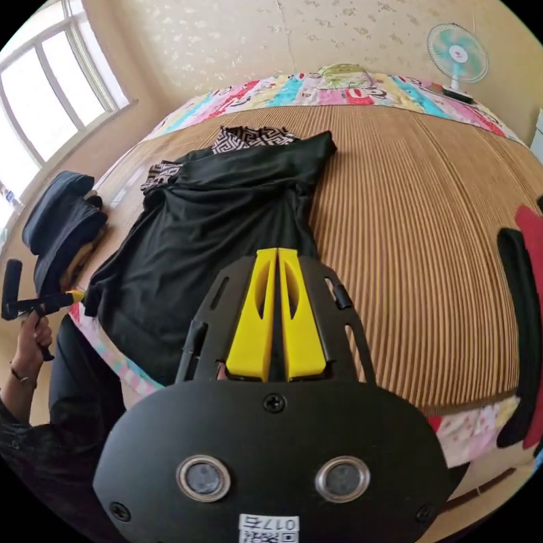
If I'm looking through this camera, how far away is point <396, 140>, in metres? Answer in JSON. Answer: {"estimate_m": 0.370}
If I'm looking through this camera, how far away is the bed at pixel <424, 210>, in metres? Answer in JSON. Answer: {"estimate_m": 0.262}
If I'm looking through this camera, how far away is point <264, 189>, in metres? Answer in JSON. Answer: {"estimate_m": 0.345}
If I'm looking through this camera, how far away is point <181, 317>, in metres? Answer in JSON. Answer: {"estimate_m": 0.265}
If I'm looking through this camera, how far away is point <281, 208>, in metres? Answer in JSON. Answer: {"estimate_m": 0.328}
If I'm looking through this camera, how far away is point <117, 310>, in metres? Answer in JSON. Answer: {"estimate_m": 0.295}
